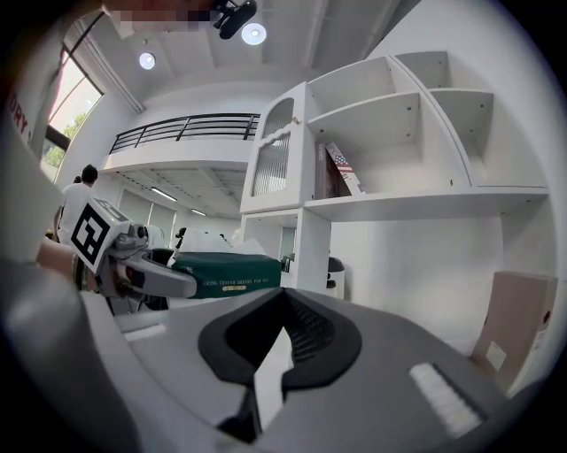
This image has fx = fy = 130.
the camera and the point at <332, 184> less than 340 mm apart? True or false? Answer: false
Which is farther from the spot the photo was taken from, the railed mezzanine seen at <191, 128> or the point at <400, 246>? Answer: the railed mezzanine seen at <191, 128>
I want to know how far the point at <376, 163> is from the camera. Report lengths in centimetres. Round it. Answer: 46 cm
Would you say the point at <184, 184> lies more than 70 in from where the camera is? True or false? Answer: true
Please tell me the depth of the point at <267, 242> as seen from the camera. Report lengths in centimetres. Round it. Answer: 62 cm
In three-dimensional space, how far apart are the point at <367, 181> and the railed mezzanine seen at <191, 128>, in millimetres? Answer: 3415 mm
